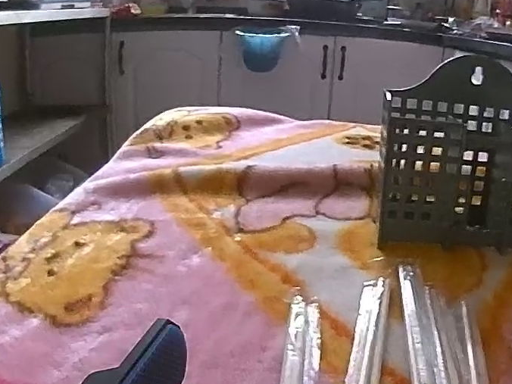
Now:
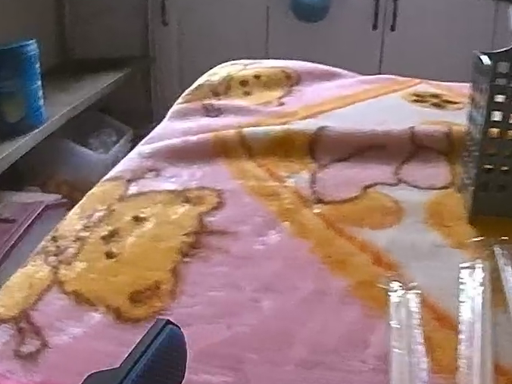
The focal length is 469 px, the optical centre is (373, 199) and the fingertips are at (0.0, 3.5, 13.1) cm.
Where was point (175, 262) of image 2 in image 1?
[107, 280]
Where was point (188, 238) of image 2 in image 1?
[120, 261]
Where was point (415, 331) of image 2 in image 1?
[311, 337]
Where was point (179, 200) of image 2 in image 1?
[115, 229]
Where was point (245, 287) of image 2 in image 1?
[165, 301]
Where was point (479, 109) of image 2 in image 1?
[385, 142]
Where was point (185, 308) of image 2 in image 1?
[110, 317]
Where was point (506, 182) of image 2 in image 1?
[413, 210]
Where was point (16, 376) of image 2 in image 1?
out of view
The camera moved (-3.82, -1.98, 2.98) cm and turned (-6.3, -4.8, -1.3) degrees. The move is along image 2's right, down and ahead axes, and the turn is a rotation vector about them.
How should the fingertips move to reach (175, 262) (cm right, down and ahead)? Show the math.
Match in image 1: (107, 280)
Lens distortion: too large to triangulate
Depth ~ 27.8 cm
Right of the camera ~ -12.6 cm
Down from the camera ~ 4.0 cm
From the fingertips = (right, down, depth) - fingertips = (-12.6, 4.0, 27.8) - (0.0, 3.5, 13.1) = (-12.6, 0.5, 14.7) cm
Is that point where the fingertips would close? no
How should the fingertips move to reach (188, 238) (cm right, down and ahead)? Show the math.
Match in image 1: (120, 261)
Lens distortion: too large to triangulate
Depth ~ 30.2 cm
Right of the camera ~ -12.7 cm
Down from the camera ~ 2.7 cm
From the fingertips = (right, down, depth) - fingertips = (-12.7, 2.7, 30.2) - (0.0, 3.5, 13.1) = (-12.7, -0.8, 17.1) cm
Is that point where the fingertips would close? no
